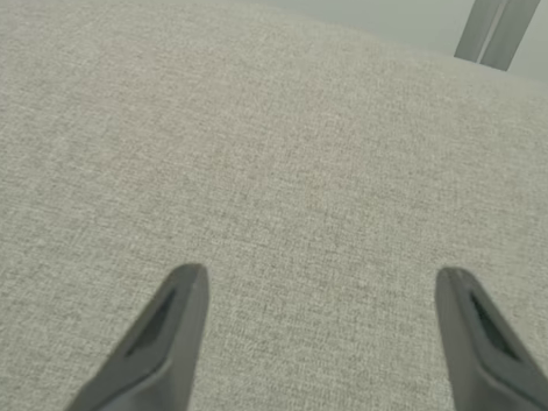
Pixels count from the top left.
The scene depth at point 114,185 is 9.4 inches.
Checking point 543,402 against point 447,198, the farther from the camera turns out to be point 447,198.
From the viewpoint of this photo, point 133,175 is 9.7 inches away.
